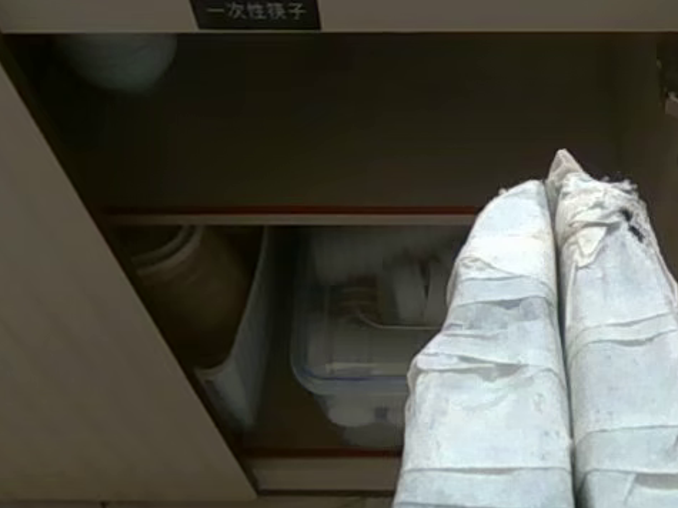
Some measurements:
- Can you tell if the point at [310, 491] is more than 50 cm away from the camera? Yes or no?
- Yes
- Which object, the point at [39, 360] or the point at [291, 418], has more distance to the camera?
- The point at [291, 418]
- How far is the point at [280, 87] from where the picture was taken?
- About 89.3 cm
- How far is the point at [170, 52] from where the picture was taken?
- About 91.7 cm
